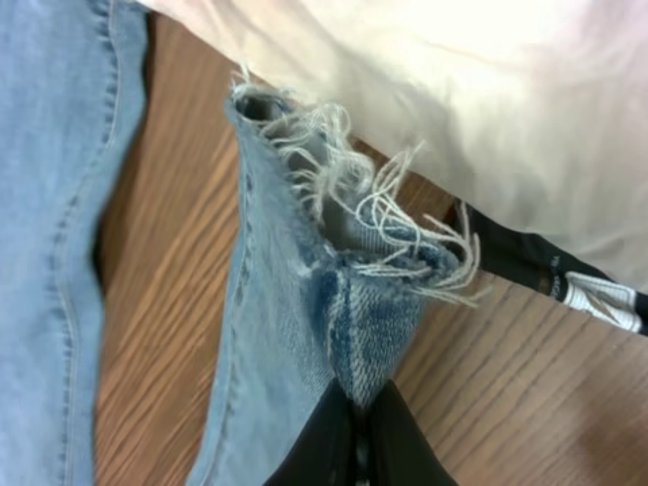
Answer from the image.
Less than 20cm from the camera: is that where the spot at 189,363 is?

Nope

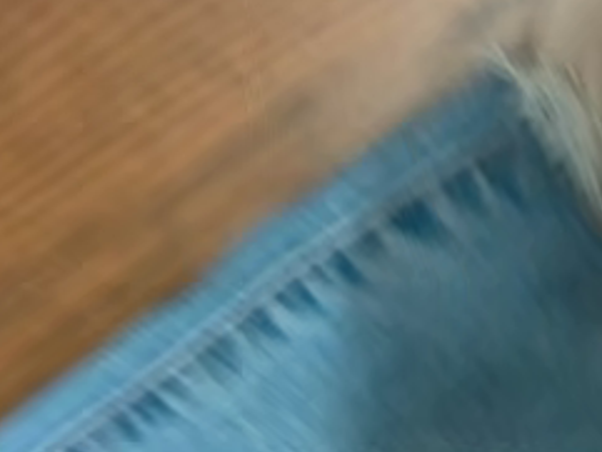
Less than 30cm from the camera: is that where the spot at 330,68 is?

Yep

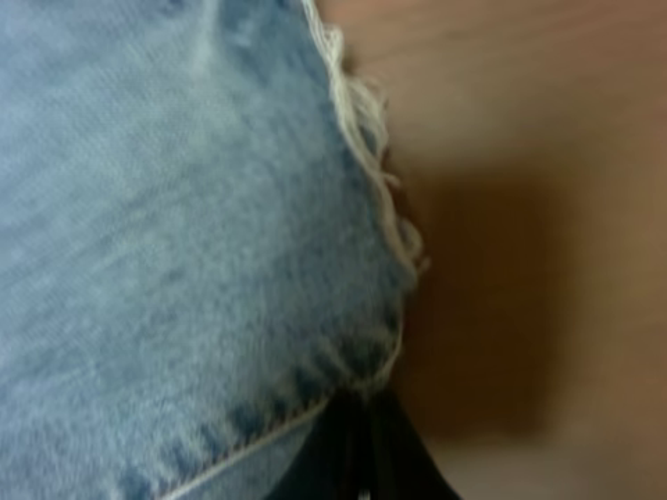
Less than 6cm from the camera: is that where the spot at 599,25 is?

Nope

